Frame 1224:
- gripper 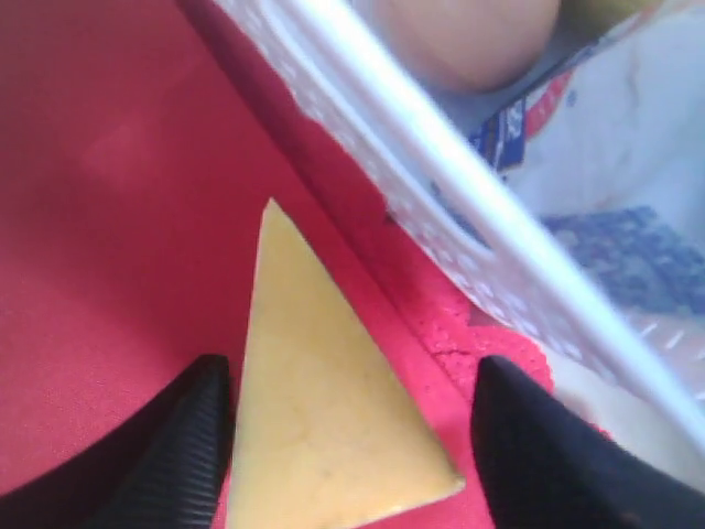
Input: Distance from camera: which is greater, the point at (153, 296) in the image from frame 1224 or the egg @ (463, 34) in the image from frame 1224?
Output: the point at (153, 296) in the image from frame 1224
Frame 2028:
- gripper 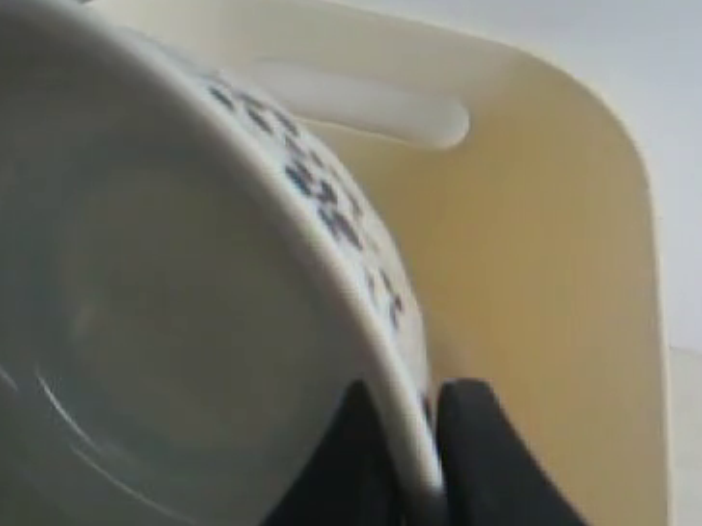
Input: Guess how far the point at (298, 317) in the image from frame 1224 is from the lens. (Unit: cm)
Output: ~11.5 cm
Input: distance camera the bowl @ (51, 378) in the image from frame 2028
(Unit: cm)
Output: ~17.0 cm
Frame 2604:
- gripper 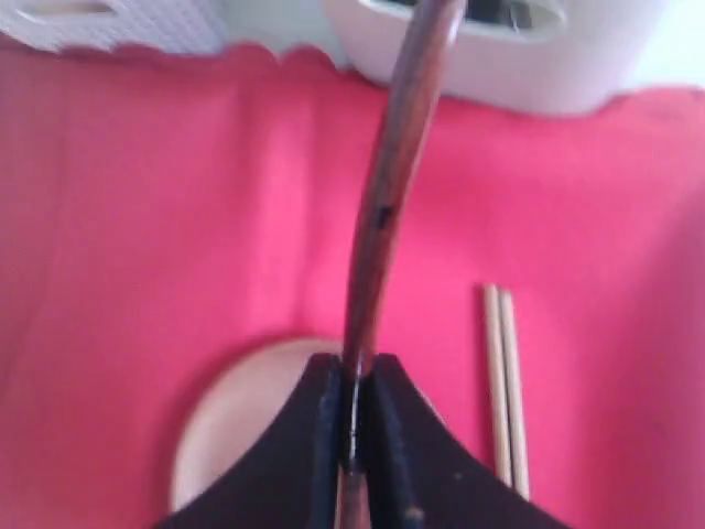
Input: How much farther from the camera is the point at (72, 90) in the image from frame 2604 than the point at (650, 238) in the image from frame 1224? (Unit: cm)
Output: 26.9 cm
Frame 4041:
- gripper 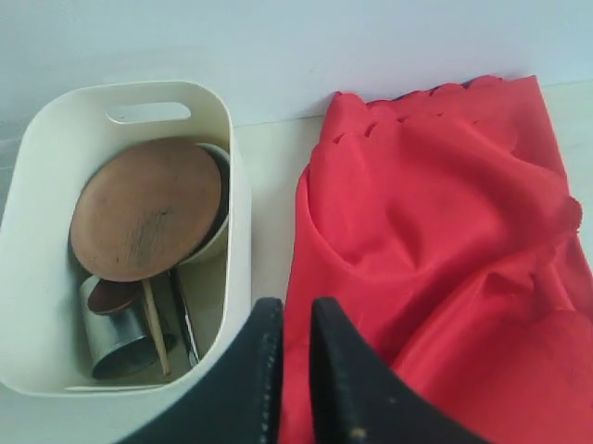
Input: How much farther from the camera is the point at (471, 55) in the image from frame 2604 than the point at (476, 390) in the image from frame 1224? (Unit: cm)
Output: 11.6 cm
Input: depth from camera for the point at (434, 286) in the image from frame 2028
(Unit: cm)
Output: ~35.5 cm
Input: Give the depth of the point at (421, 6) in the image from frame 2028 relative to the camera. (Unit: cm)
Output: ~27.5 cm
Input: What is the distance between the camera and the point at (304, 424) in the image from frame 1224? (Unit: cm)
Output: ~10.7 cm
